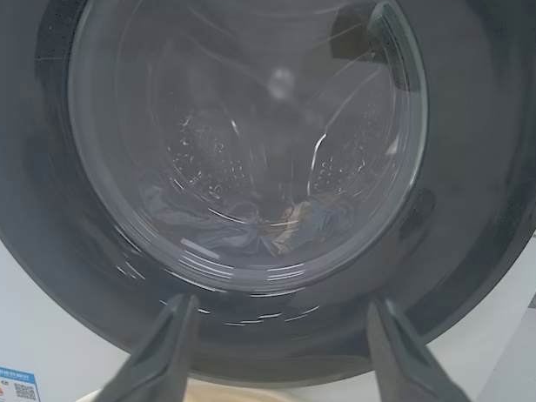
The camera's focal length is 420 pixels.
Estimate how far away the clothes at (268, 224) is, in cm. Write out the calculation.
Real size ~ 21.0 cm
Edge pixels: (148, 215), (345, 230)
Apparent size = sqrt((345 - 148)**2 + (230 - 215)**2) = 198 px
Depth = focal length * real size / apparent size = 420 * 21.0 / 198 = 44.5 cm
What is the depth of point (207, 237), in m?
0.479
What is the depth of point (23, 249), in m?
0.388
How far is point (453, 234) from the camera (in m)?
0.358
